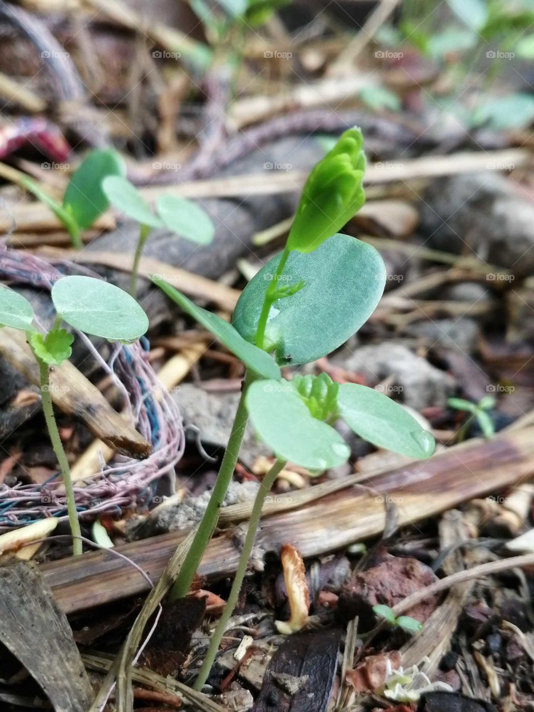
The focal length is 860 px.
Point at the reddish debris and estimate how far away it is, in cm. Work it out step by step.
Location: (386, 590)
Edges: (337, 604), (436, 577)
Apparent size = √((436 - 337)² + (604 - 577)²) = 103 px
True size ≈ 1.2 cm
Distance = focal length · true size / apparent size = 860 · 1.2 / 103 = 10.0 cm
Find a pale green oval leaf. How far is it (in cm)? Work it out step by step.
Location: (317, 301)
Edges: (246, 340), (381, 258)
Apparent size = √((381 - 246)² + (340 - 258)²) = 158 px
True size ≈ 1.6 cm
Distance = focal length · true size / apparent size = 860 · 1.6 / 158 = 8.7 cm
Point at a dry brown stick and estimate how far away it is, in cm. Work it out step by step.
Location: (159, 269)
Edges: (39, 251), (238, 296)
Apparent size = √((238 - 39)² + (296 - 251)²) = 204 px
True size ≈ 3.6 cm
Distance = focal length · true size / apparent size = 860 · 3.6 / 204 = 15.2 cm
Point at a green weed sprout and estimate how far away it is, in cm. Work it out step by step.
Location: (294, 337)
Edges: (200, 688), (354, 128)
Apparent size = √((354 - 200)² + (688 - 128)²) = 581 px
True size ≈ 5.5 cm
Distance = focal length · true size / apparent size = 860 · 5.5 / 581 = 8.1 cm
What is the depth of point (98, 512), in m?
0.109
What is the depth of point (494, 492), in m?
0.126
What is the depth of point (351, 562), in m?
0.112
